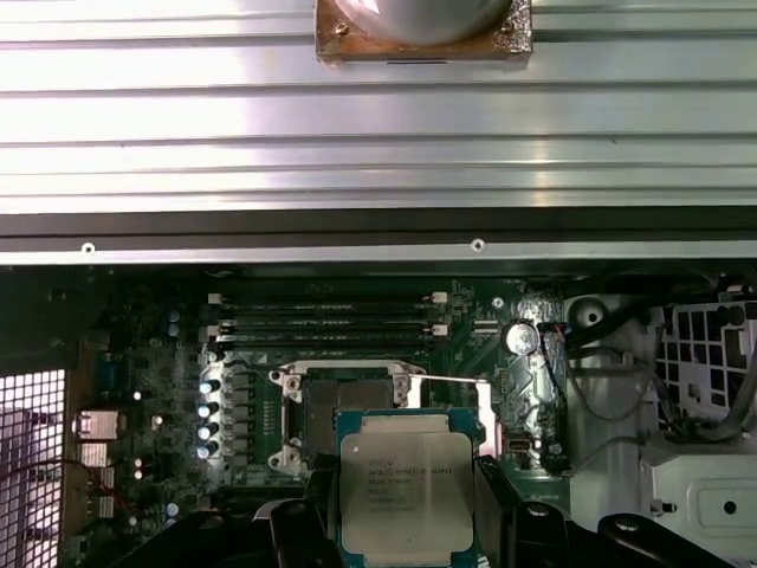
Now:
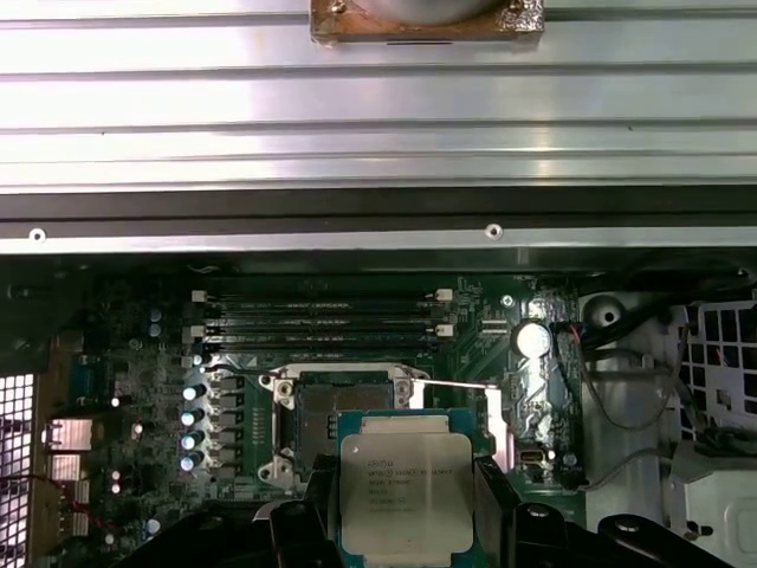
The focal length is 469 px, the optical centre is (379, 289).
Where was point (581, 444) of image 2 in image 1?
[565, 434]
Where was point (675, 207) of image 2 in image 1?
[633, 225]
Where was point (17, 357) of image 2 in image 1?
[51, 355]
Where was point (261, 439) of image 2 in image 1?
[272, 430]
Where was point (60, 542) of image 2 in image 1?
[88, 524]
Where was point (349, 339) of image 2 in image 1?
[352, 337]
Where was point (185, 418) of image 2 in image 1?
[201, 410]
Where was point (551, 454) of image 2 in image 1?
[538, 444]
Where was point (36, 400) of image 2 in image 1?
[67, 393]
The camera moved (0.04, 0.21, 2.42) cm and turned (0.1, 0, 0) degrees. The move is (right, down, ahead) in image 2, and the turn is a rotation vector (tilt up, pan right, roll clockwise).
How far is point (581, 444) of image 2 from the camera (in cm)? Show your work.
In image 1: (565, 434)
Lens distortion: small
Without the rotation = (565, 434) rotated by (-0.1, 0, 0) degrees = (565, 435)
Disparity in x = 565 - 581 = -16 px
Pixels from centre = 565 - 379 = 186 px
Depth = (focal length * move right - pixels from centre * move ahead) / disparity = (469 * 0.04 - 186 * 2.42) / (-16) = (18.76 - 450.12) / (-16) = -431.36 / (-16) = 27.0 cm
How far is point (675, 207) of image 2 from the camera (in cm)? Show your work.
In image 1: (633, 225)
Lens distortion: small
Without the rotation = (633, 225) rotated by (-0.1, 0, 0) degrees = (633, 226)
Disparity in x = 633 - 675 = -42 px
Pixels from centre = 633 - 379 = 254 px
Depth = (focal length * move right - pixels from centre * move ahead) / disparity = (469 * 0.04 - 254 * 2.42) / (-42) = (18.76 - 614.68) / (-42) = -595.92 / (-42) = 14.2 cm
